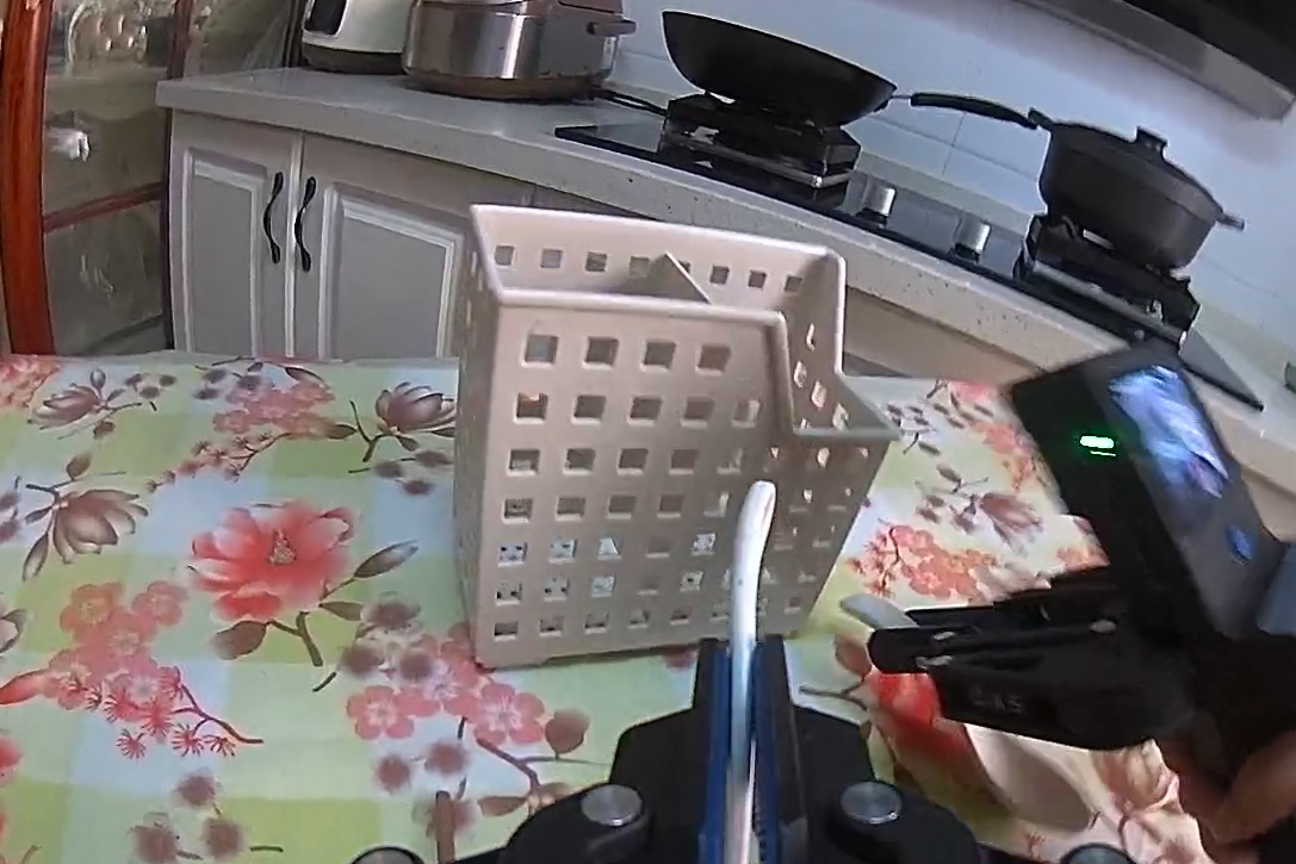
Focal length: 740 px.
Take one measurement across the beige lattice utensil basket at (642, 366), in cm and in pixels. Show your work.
Physical span ≈ 16.0 cm
Edge pixels: (671, 643), (678, 225)
Span in pixels = √((678 - 671)² + (643 - 225)²) = 418 px
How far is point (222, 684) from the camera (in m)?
0.21
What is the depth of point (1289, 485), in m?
0.56
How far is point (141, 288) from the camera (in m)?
1.04
